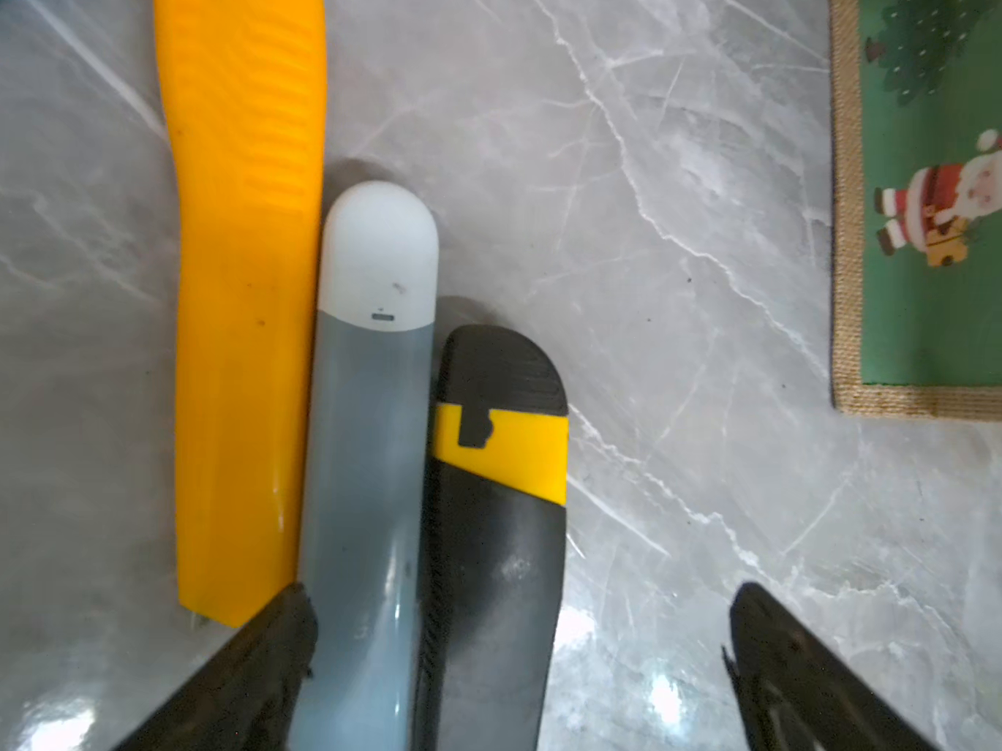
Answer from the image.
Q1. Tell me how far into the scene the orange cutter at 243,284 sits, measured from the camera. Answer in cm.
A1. 11cm

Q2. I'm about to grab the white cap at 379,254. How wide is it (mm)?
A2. 27mm

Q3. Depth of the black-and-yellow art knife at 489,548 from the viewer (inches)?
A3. 5in

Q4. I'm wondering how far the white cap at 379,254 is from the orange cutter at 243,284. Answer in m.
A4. 0.03m

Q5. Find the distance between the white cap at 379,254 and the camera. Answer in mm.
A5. 116mm

